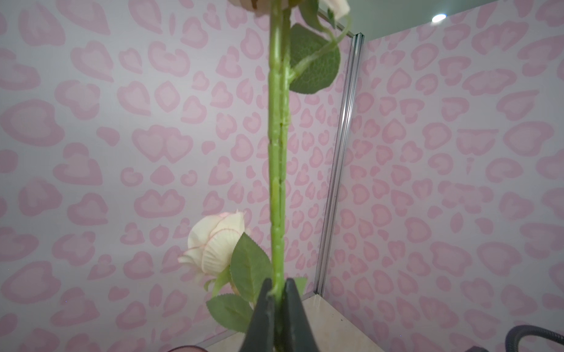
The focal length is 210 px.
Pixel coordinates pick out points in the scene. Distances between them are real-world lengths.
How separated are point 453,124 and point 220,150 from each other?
0.634 meters

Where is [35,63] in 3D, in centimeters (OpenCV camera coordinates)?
(-40.5, -17.3, 32.4)

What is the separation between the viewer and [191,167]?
1.646 ft

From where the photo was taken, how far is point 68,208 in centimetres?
37.4

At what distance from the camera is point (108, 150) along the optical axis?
0.398 metres

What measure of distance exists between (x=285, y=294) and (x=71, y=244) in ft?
1.677

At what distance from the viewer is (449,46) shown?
57.6cm

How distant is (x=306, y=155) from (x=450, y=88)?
1.441 feet

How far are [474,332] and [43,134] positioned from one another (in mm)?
1007

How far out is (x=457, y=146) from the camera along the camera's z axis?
1.831 feet

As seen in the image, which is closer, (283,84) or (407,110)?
(283,84)

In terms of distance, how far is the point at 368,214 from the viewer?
0.739 meters

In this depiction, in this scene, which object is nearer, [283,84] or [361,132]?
[283,84]

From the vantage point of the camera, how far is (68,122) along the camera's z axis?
35.8 centimetres

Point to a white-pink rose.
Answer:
(214, 243)

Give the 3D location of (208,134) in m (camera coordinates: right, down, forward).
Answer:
(-0.187, -0.098, 0.517)

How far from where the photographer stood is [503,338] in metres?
0.489
